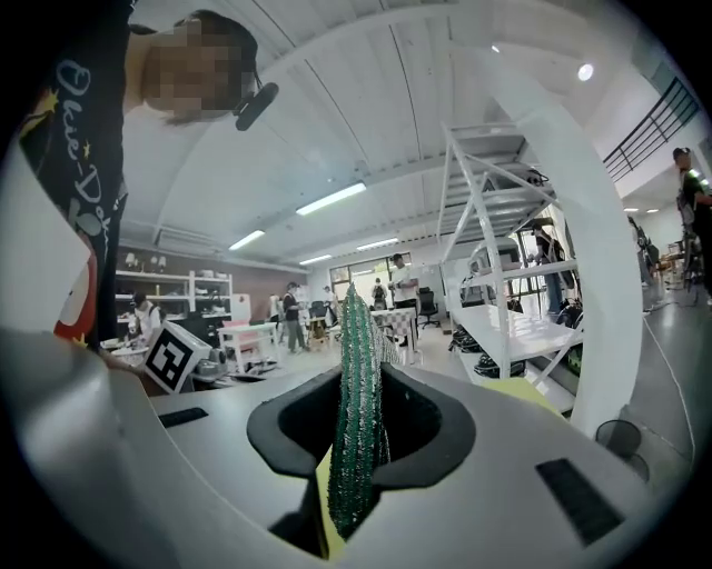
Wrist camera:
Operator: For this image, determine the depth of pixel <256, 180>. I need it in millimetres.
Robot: approximately 2200mm
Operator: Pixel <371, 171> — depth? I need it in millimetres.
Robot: approximately 2494mm
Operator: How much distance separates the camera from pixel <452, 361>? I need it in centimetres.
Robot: approximately 204.4cm
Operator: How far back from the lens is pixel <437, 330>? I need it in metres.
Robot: approximately 3.952m
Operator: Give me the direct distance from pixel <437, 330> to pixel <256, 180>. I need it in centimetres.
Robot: approximately 492.5cm
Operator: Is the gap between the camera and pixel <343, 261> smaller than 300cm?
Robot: nope
